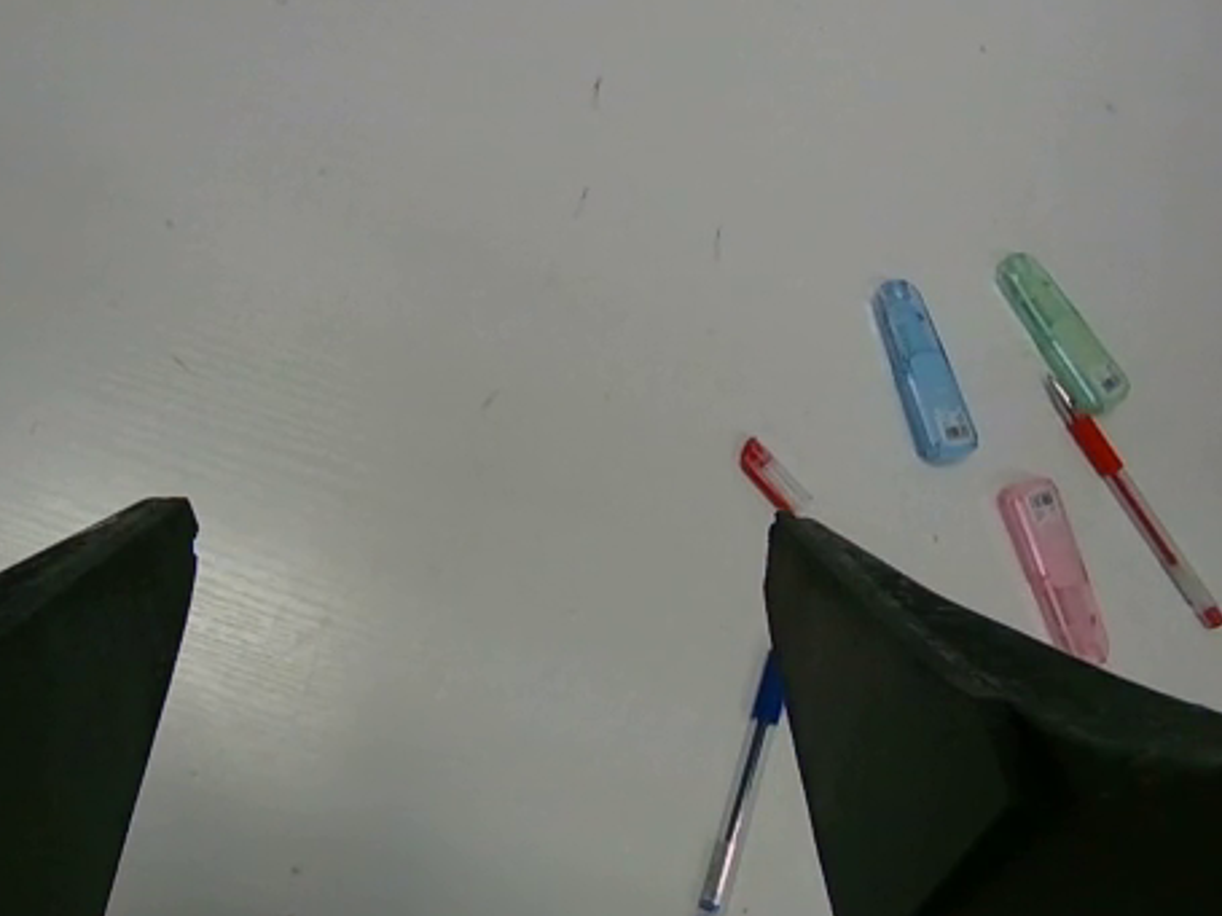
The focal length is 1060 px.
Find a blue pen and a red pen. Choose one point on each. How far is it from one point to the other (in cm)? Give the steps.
Blue pen: pixel (726, 874), depth: about 38.9 cm
Red pen: pixel (1081, 423), depth: about 48.9 cm
Offset in the image plane: about 24.9 cm
Depth offset = 48.9 - 38.9 = 10.0 cm
Total distance = sqrt(offset in the image plane^2 + depth offset^2) = sqrt(24.9^2 + 10.0^2) = 26.8 cm
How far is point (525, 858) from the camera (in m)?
0.373
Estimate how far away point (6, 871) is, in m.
0.098
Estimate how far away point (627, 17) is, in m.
0.488
